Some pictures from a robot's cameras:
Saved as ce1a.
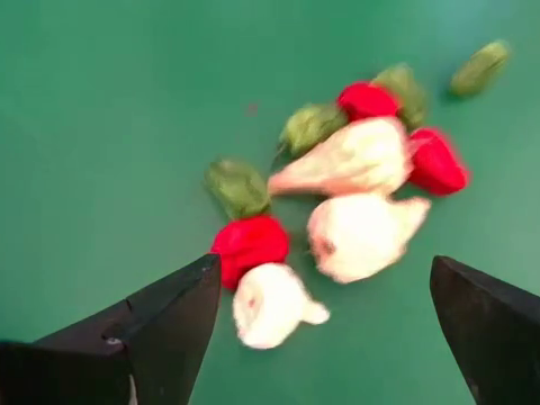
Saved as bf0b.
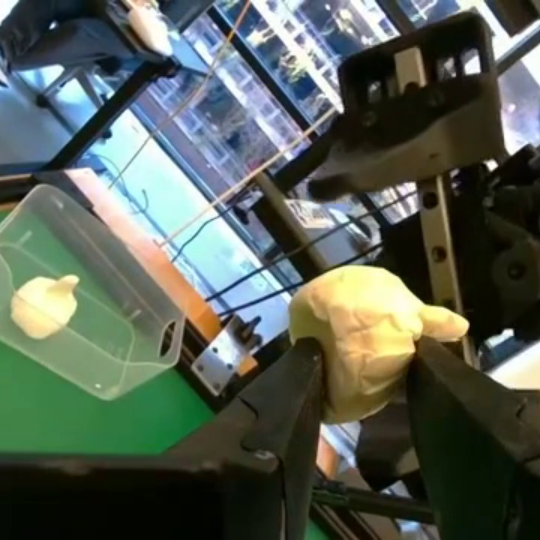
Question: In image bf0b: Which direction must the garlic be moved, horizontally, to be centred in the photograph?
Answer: right

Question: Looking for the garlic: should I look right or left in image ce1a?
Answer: right

